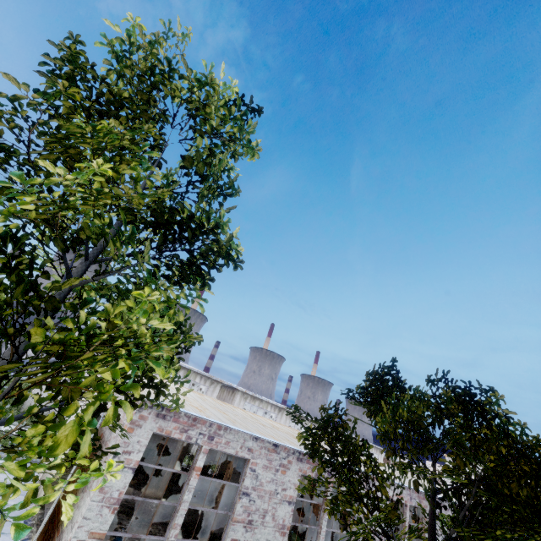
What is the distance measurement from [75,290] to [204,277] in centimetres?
261

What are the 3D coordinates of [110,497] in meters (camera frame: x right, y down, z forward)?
(-4.15, 5.88, 7.01)

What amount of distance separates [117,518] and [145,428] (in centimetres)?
800

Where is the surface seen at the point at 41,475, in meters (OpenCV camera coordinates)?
(-10.85, 9.73, 12.84)

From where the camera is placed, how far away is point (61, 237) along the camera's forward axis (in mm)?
3869

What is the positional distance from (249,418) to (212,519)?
4.00m

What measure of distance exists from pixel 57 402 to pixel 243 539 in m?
9.13

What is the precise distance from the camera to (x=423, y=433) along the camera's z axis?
22.5ft

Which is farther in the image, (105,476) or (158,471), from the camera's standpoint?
(158,471)

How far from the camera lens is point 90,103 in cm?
460

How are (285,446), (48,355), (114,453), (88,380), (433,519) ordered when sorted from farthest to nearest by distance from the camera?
(285,446) > (433,519) > (48,355) > (114,453) > (88,380)

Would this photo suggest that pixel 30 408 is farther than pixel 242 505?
No

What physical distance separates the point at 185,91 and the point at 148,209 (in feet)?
10.0

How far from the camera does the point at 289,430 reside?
616 inches

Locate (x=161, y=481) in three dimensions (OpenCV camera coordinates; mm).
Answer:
(-6776, 13157, 16875)

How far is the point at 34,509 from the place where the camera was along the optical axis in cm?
211

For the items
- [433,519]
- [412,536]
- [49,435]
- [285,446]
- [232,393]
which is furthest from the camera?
[232,393]

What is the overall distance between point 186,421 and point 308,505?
1910cm

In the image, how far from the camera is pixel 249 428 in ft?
34.5

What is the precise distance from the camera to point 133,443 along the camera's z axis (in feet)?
24.8

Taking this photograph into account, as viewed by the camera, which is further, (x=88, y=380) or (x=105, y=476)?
(x=105, y=476)

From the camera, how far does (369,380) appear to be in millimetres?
9055

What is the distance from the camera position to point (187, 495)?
8078 mm
